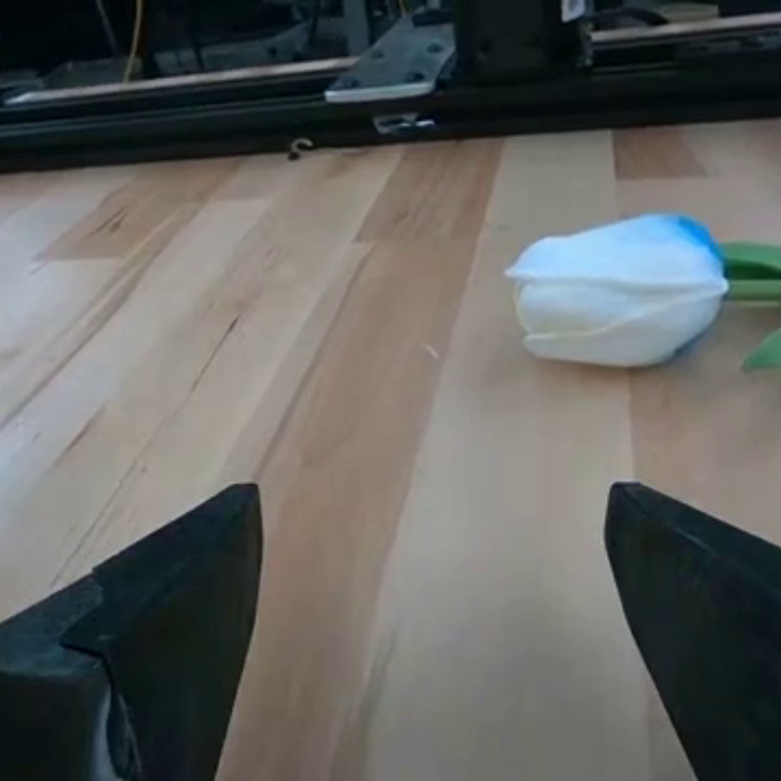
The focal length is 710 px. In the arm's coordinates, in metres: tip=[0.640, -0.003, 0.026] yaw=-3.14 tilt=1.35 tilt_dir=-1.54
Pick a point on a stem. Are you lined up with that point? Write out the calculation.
Stem: pixel (745, 289)
Where the gripper would land if it went straight down: (444, 605)
Gap right in the image ≈ 0.081 m
Gap up in the image ≈ 0.076 m
Image right, in the arm's axes = (cos(yaw), sin(yaw)) = (cos(-3.14), sin(-3.14)) = (-1.000, -0.002)
Image up, in the arm's axes = (-sin(yaw), cos(yaw)) = (0.002, -1.000)
Move = gap right * image right + gap up * image up = 0.081 * (-1.000, -0.002) + 0.076 * (0.002, -1.000) = (-0.081, -0.076) m
Goal = tip + move = (0.640, -0.003) + (-0.081, -0.076) = (0.559, -0.079) m
Distance to move = sqrt((-0.081)^2 + (-0.076)^2) = 0.111 m
Lined up (within 0.02 m)? 0.111 >= 0.02, so no
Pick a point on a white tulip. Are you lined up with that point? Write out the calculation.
White tulip: pixel (619, 283)
Where the gripper would land if it went straight down: (444, 605)
Gap right in the image ≈ 0.044 m
Gap up in the image ≈ 0.056 m
Image right, in the arm's axes = (cos(yaw), sin(yaw)) = (cos(-3.14), sin(-3.14)) = (-1.000, -0.002)
Image up, in the arm's axes = (-sin(yaw), cos(yaw)) = (0.002, -1.000)
Move = gap right * image right + gap up * image up = 0.044 * (-1.000, -0.002) + 0.056 * (0.002, -1.000) = (-0.044, -0.056) m
Goal = tip + move = (0.640, -0.003) + (-0.044, -0.056) = (0.596, -0.059) m
Distance to move = sqrt((-0.044)^2 + (-0.056)^2) = 0.071 m
Lined up (within 0.02 m)? 0.071 >= 0.02, so no
